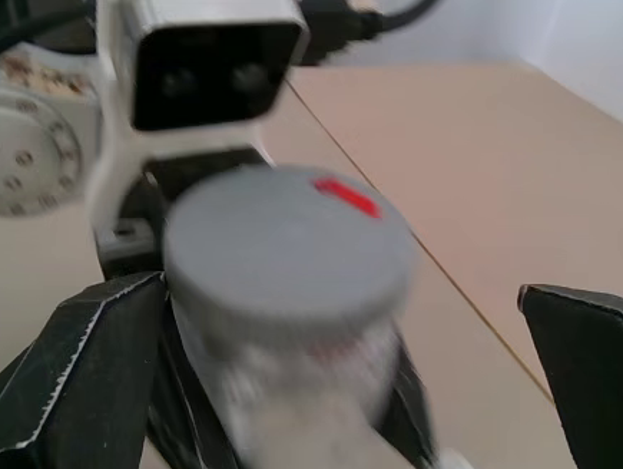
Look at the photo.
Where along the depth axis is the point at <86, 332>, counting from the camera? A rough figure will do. 7 cm.
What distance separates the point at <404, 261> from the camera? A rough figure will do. 10 cm.
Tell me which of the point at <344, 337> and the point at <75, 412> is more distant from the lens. The point at <344, 337>.
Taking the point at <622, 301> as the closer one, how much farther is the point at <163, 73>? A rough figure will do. 5 cm.
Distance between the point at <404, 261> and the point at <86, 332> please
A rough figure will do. 6 cm.
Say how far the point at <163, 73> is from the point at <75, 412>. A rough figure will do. 9 cm.
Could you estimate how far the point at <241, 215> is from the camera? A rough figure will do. 11 cm.
